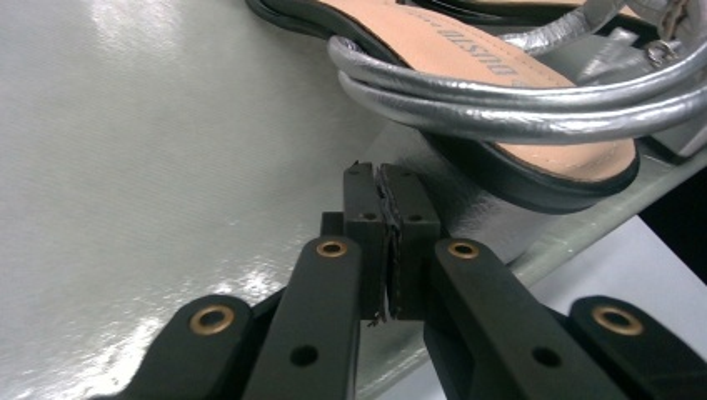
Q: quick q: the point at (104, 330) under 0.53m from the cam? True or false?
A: True
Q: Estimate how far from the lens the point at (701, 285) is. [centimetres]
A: 43.2cm
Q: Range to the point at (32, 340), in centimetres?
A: 23.1cm
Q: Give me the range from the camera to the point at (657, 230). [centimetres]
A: 46.9cm
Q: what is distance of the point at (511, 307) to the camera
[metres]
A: 0.063m
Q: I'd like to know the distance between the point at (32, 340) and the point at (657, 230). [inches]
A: 25.8in
